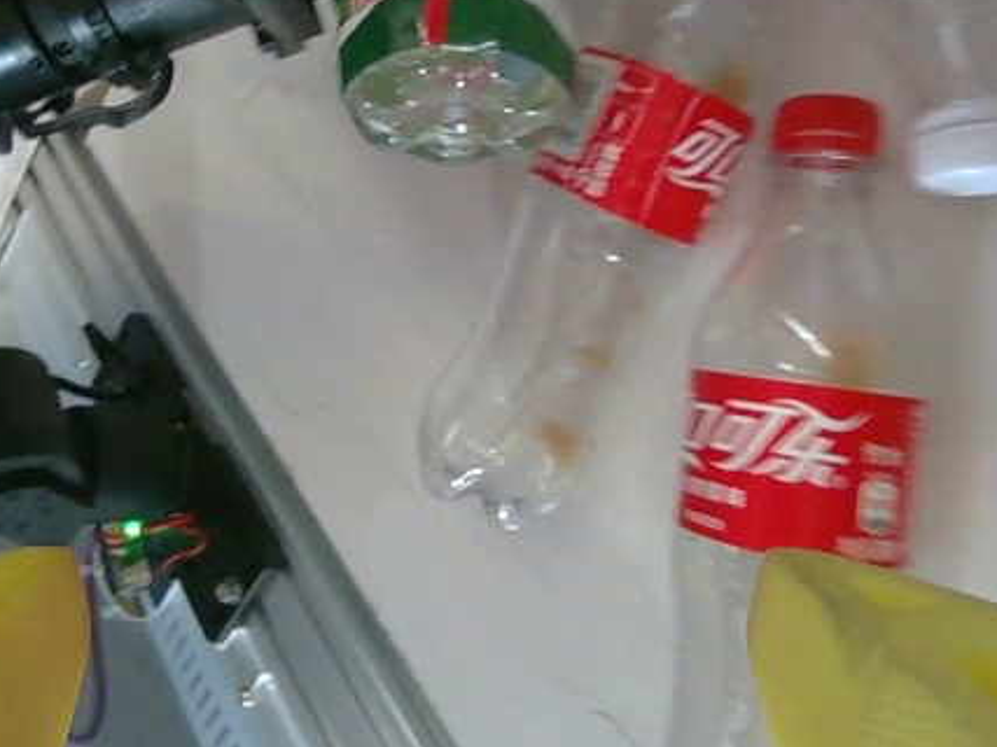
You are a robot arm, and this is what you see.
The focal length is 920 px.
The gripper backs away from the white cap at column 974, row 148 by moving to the left.
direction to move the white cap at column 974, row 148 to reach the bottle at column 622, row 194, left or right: left
